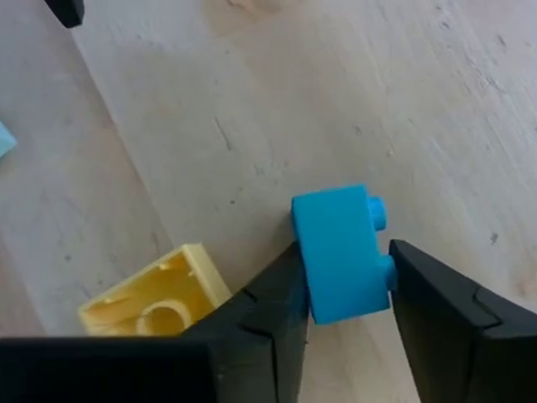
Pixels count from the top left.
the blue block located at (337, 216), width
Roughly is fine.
~2cm
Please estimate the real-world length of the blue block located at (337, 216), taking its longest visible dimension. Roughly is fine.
~3cm
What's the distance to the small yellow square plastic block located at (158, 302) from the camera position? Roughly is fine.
~10cm
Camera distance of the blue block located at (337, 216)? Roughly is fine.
~9cm
